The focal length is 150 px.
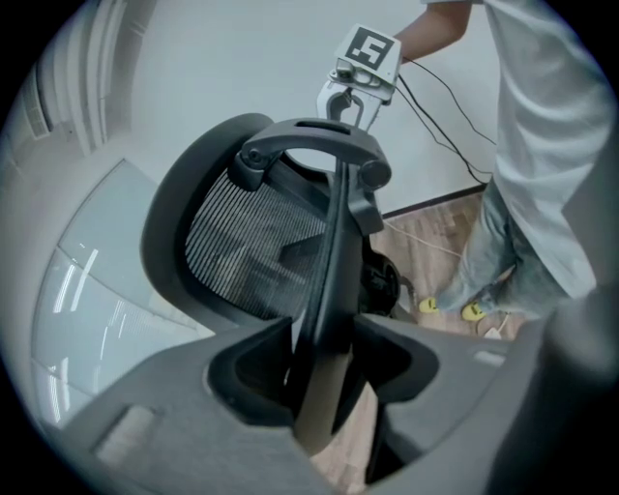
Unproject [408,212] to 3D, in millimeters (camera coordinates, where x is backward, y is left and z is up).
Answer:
(-1108, -796, 295)

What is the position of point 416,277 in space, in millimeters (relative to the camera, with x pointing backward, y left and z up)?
(-857, -678, -210)

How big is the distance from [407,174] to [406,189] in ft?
0.410

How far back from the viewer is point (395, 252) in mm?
1040

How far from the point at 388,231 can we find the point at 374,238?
13.0 cm

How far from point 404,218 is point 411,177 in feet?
1.138

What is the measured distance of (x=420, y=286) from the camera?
32.06 inches

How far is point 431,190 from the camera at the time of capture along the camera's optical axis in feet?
3.095

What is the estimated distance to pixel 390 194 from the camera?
1057 mm

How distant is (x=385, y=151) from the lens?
808mm

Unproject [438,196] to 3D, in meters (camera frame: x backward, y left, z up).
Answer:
(-0.960, -1.017, 0.414)

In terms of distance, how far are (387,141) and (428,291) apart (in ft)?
3.226

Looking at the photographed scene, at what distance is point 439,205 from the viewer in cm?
95.5

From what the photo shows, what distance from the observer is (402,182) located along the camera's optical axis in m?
0.946

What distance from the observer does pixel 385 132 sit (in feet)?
2.332

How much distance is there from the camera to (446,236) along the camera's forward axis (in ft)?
2.731

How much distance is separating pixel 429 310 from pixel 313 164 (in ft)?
3.967
